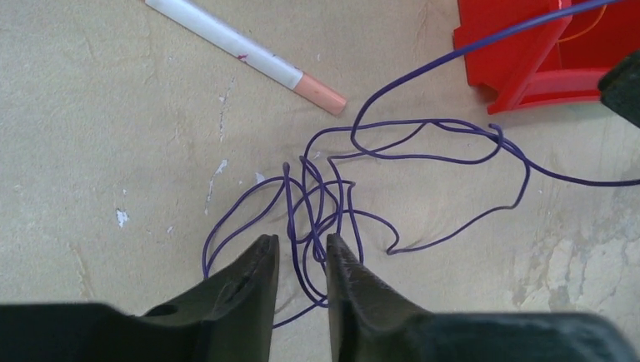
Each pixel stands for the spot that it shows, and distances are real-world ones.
How far off is pixel column 349, row 67 from pixel column 307, row 324? Roughly is fine. Tell me briefly. I get 157 millimetres.
What's the as-the-crow-flies distance from pixel column 199, row 134 to pixel column 134, row 57? Roughly is fine. Tell me briefly. They're about 49 millimetres apart.
How far apart, point to point, are pixel column 107, row 106 and pixel column 522, row 27? Roughly is fine. Tell me briefly. ~222 millimetres
